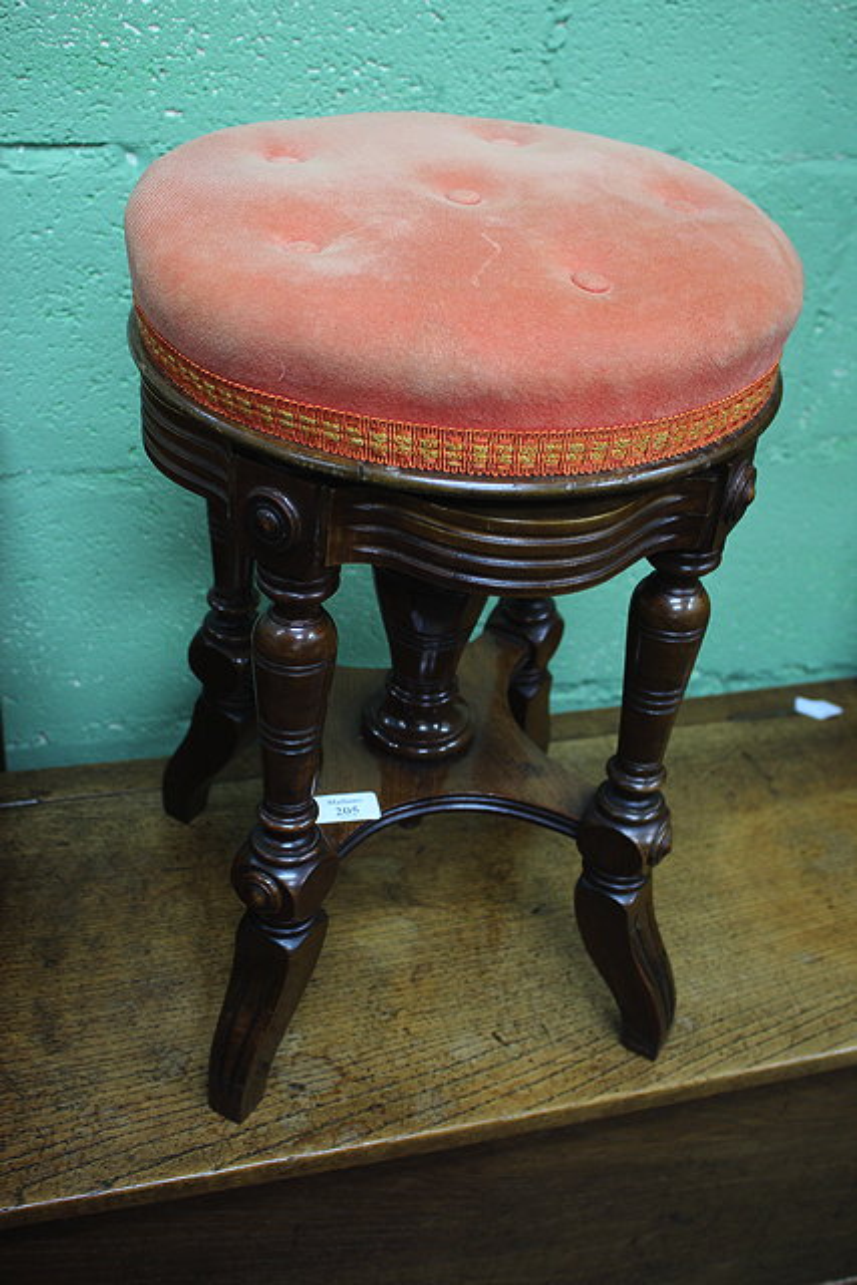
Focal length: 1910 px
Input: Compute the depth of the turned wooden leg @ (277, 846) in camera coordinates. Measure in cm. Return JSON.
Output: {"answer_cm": 113.9}
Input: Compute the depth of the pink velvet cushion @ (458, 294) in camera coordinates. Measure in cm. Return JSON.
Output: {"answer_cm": 97.9}
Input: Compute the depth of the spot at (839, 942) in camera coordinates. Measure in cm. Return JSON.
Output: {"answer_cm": 141.9}
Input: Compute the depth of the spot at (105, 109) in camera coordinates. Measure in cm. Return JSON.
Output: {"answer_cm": 127.1}
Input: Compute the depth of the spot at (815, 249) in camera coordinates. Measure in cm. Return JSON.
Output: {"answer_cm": 146.9}
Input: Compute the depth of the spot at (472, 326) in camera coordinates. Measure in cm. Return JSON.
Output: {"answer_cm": 96.4}
